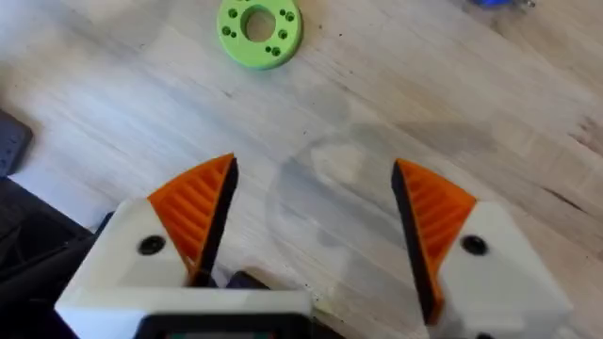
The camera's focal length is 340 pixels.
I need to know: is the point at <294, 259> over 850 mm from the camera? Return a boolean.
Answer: false
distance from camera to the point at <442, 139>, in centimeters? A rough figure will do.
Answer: approximately 38 cm
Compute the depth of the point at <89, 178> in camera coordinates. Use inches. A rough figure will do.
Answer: approximately 17 in
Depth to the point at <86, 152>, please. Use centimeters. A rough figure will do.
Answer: approximately 42 cm
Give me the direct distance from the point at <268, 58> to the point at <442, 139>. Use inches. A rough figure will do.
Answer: approximately 8 in
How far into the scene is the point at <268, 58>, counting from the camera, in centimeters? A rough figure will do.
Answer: approximately 36 cm
